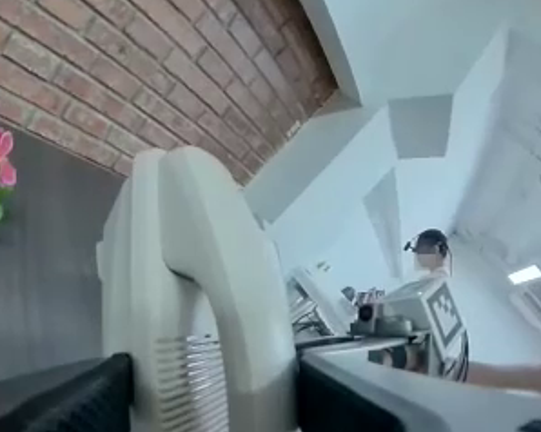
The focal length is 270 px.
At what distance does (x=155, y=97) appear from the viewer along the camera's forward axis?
23.34 inches

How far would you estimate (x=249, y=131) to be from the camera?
2.821 feet

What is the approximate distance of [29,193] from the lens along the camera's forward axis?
0.328 meters

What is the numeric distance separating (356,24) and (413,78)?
0.969 feet

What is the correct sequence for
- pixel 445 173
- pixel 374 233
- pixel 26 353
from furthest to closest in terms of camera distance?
pixel 374 233
pixel 445 173
pixel 26 353

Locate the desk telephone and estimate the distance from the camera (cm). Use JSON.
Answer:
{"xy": [226, 298], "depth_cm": 8.1}

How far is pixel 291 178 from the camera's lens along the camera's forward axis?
94.5cm

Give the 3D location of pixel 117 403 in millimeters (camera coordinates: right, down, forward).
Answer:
(-46, 61, 67)

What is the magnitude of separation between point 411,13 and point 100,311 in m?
1.120

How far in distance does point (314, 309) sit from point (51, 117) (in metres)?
1.646

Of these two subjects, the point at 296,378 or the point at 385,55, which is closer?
the point at 296,378

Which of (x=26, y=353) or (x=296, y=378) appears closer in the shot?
(x=296, y=378)

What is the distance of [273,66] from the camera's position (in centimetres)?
74.9

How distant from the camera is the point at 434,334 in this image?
0.760 ft

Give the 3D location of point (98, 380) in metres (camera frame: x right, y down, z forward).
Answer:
(-0.047, 0.048, 0.061)

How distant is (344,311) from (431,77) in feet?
4.581

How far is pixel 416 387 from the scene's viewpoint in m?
0.060

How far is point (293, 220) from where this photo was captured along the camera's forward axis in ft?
3.207

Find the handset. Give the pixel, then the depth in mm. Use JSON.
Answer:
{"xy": [256, 382], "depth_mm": 76}
